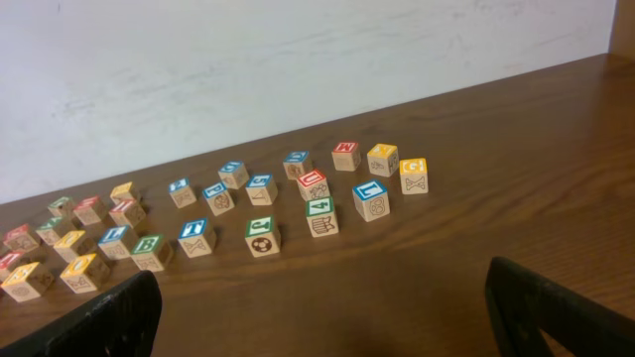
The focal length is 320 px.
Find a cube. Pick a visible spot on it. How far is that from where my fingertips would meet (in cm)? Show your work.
Where the fingertips would meet: at (313, 295), depth ~ 9.5 cm
Cube: at (263, 234), depth ~ 33.7 cm
Ahead = object depth - fingertip depth = 33.7 - 9.5 = 24.2 cm
Right of the fingertips ~ -5.3 cm
Down from the fingertips ~ 2.5 cm
Total distance = sqrt(ahead**2 + right**2 + down**2) = sqrt(24.2**2 + (-5.3)**2 + 2.5**2) = 24.9 cm
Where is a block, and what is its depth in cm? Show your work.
Location: (369, 192)
Opposite edges: (365, 183), (377, 219)
Apparent size = sqrt((377 - 365)**2 + (219 - 183)**2) = 38 px
Actual size ~ 4.2 cm
Depth = focal length * actual size / apparent size = 320 * 4.2 / 38 = 35.4 cm
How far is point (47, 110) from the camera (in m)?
0.569
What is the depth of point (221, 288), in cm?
32.7
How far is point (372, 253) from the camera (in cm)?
31.8
